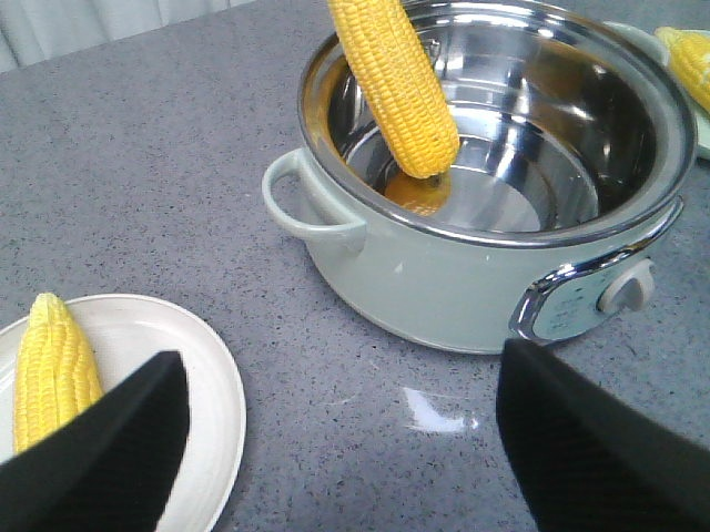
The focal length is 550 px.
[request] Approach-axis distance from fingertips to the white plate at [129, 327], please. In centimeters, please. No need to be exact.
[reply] Approx. 23 cm.
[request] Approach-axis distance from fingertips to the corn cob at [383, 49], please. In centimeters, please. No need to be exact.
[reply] Approx. 27 cm.
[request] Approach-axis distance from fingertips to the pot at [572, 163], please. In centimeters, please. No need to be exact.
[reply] Approx. 30 cm.
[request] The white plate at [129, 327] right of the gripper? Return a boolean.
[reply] False
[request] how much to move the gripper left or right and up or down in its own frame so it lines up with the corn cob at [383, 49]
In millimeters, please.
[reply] Right 29 mm, up 57 mm.
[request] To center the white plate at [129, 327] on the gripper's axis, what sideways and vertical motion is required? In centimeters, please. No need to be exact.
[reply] Left 14 cm, down 12 cm.
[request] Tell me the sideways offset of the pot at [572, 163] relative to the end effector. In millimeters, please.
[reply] Right 175 mm.
